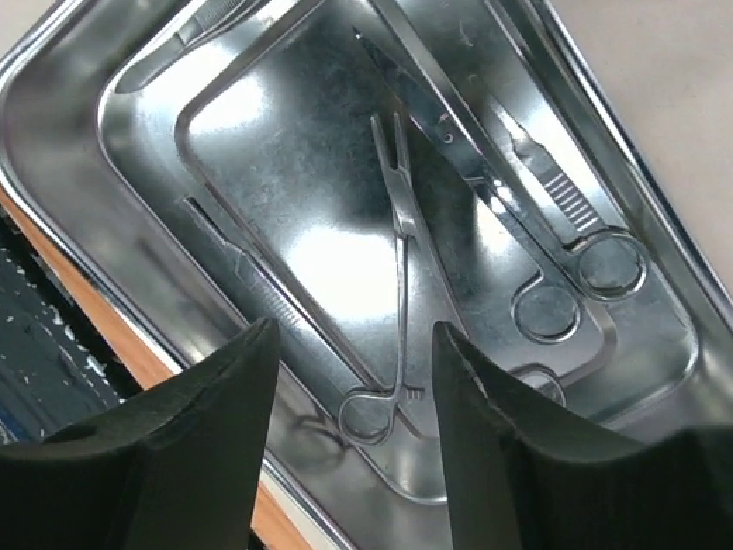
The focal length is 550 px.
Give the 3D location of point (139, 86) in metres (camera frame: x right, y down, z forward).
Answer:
(-0.082, -0.068, 0.197)

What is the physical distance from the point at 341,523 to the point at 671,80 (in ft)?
0.648

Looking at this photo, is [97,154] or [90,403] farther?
[90,403]

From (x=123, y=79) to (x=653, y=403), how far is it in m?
0.235

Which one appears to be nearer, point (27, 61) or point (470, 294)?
point (27, 61)

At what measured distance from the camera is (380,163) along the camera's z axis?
195 millimetres

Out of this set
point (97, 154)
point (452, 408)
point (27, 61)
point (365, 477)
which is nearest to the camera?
point (452, 408)

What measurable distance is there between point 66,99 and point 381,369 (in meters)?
0.153

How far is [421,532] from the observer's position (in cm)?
23.2

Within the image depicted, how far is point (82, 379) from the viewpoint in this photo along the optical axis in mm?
254

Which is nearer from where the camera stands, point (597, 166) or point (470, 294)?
point (597, 166)

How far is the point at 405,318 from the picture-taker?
217mm

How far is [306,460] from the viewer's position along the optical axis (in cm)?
22.2

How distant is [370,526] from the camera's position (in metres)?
0.227

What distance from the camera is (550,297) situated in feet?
0.672

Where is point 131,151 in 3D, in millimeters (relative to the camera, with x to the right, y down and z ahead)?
(-89, -47, 206)

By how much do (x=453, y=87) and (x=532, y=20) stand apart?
1.25 inches

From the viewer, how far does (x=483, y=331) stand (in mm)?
214

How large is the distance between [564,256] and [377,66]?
95mm

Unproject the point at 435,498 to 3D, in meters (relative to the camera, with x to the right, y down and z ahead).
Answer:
(0.031, 0.100, 0.247)

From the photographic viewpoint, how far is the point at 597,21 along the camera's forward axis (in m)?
0.169

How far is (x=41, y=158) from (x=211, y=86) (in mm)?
61

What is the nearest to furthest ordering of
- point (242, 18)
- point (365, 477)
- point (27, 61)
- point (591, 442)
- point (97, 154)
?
1. point (591, 442)
2. point (27, 61)
3. point (242, 18)
4. point (97, 154)
5. point (365, 477)
